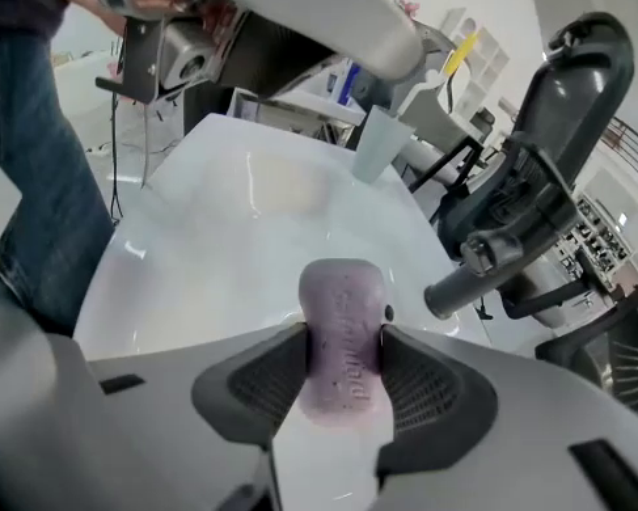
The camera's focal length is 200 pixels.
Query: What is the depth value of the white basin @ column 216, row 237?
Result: 186 mm
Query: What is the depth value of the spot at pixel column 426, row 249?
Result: 261 mm
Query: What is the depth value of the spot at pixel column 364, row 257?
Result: 228 mm
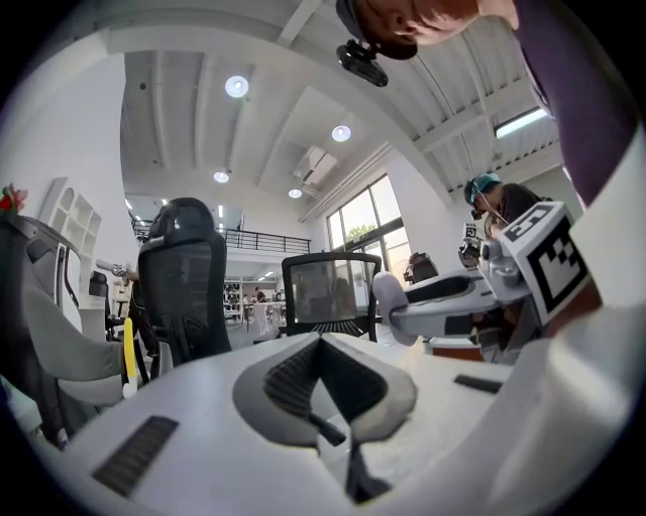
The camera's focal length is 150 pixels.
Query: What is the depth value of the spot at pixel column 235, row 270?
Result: 4976 mm
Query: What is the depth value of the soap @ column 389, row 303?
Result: 144 mm
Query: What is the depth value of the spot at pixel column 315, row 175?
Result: 4984 mm
